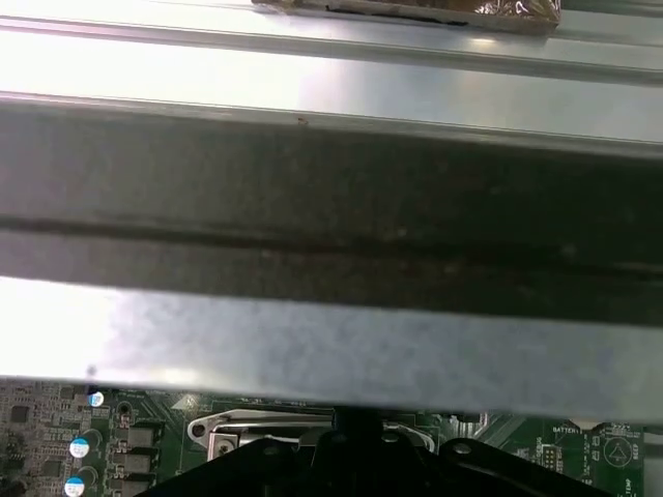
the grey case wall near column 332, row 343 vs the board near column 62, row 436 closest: The grey case wall.
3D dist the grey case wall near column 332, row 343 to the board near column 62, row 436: 6.4 inches.
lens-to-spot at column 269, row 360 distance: 2.7 inches.
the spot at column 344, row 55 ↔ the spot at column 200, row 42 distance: 3.0 inches.
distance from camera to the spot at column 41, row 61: 8.1 inches.
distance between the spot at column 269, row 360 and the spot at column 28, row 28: 9.5 inches.
